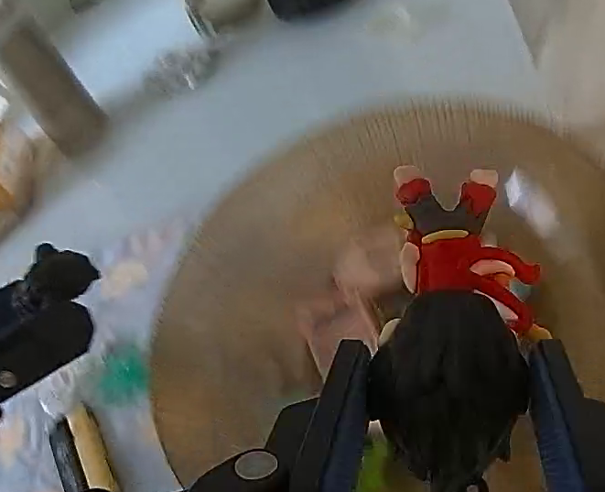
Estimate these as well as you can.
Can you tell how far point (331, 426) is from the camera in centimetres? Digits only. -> 9.0
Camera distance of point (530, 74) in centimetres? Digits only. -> 40.2
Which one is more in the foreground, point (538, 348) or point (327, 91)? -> point (538, 348)
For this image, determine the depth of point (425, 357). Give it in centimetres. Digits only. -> 10.6
